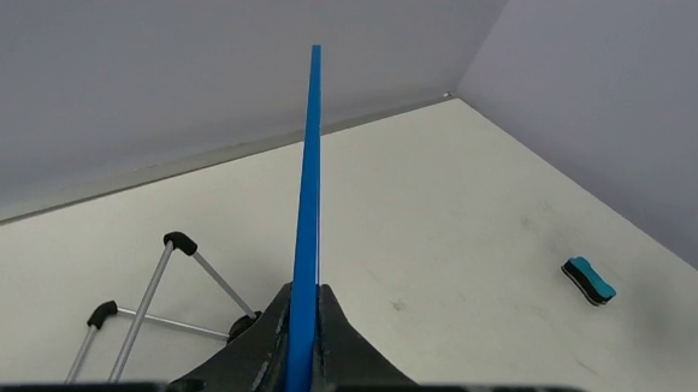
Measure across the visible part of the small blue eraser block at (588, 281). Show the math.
Physical size ≈ 7.2 cm
Edge pixels: (568, 260), (607, 301)
Size in the image = √((607 - 568)² + (301 - 260)²) = 57 px
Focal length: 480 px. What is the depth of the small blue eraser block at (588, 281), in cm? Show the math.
Depth = focal length · physical size / size in the image = 480 · 7.2 / 57 = 60.6 cm
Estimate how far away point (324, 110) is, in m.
0.718
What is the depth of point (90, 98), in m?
0.416
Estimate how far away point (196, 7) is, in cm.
42.7
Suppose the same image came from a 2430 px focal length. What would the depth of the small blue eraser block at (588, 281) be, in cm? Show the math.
Depth = focal length · physical size / size in the image = 2430 · 7.2 / 57 = 306.9 cm
